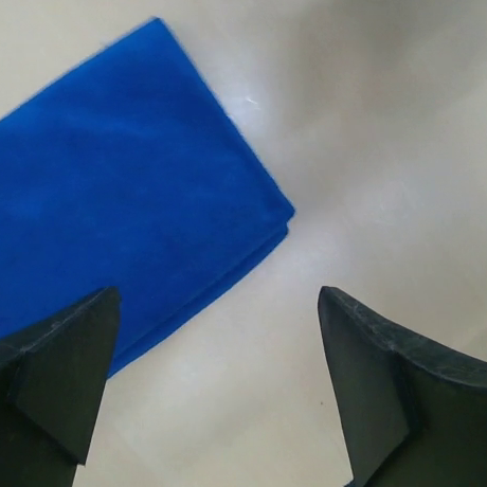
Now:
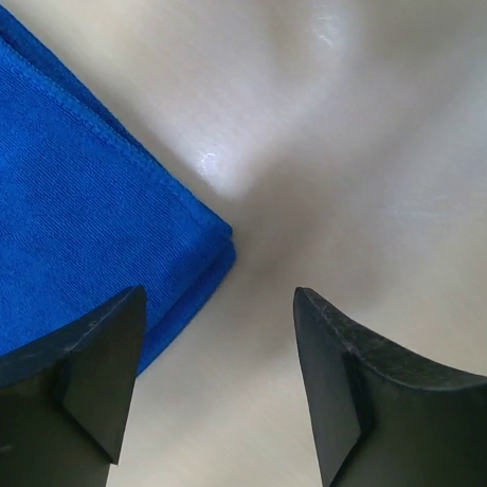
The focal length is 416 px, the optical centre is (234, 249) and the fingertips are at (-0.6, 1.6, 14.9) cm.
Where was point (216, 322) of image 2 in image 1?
[259, 279]
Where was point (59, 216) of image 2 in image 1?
[180, 181]
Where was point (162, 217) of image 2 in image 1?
[253, 196]
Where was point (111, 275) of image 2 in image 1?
[205, 230]
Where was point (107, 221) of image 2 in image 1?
[214, 192]
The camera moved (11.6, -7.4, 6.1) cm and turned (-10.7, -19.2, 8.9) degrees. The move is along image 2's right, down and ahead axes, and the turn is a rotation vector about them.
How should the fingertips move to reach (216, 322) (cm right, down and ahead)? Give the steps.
In image 1: (259, 279)
Lens distortion: small
Without the rotation = (259, 279) rotated by (10.7, 19.2, -8.9) degrees = (406, 184)
Parallax in x = 406 - 216 = 190 px
Pixels from centre = 406 - 234 = 172 px
Depth = (focal length * move right - pixels from centre * move ahead) / parallax = (416 * 11.6 - 172 * 6.1) / 190 = (4825.6 - 1049.2) / 190 = 3776.4 / 190 = 19.9 cm
Right of the camera = (x - centre x) * depth / focal length = (216 - 234) * 19.9 / 416 = -0.9 cm
Down from the camera = (y - centre y) * depth / focal length = (322 - 249) * 19.9 / 416 = 3.5 cm
Offset = (right, down, depth) - fingertips = (-0.9, 3.5, 19.9) - (-0.6, 1.6, 14.9) = (-0.3, 1.9, 5.0) cm
Between the fingers? no
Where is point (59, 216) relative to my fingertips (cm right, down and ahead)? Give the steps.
In image 1: (180, 181)
Lens distortion: small
Without the rotation = (180, 181) rotated by (10.7, 19.2, -8.9) degrees = (305, 95)
Parallax in x = 305 - 59 = 246 px
Pixels from centre = 305 - 234 = 71 px
Depth = (focal length * move right - pixels from centre * move ahead) / parallax = (416 * 11.6 - 71 * 6.1) / 246 = (4825.6 - 433.1) / 246 = 4392.5 / 246 = 17.9 cm
Right of the camera = (x - centre x) * depth / focal length = (59 - 234) * 17.9 / 416 = -7.5 cm
Down from the camera = (y - centre y) * depth / focal length = (216 - 249) * 17.9 / 416 = -1.4 cm
Offset = (right, down, depth) - fingertips = (-7.5, -1.4, 17.9) - (-0.6, 1.6, 14.9) = (-6.9, -3.0, 3.0) cm
Between the fingers? no
